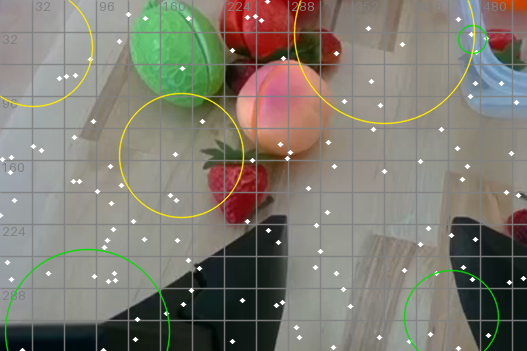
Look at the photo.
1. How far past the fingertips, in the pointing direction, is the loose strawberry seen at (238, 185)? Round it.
roughly 12 centimetres
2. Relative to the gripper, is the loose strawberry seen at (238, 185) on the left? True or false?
true
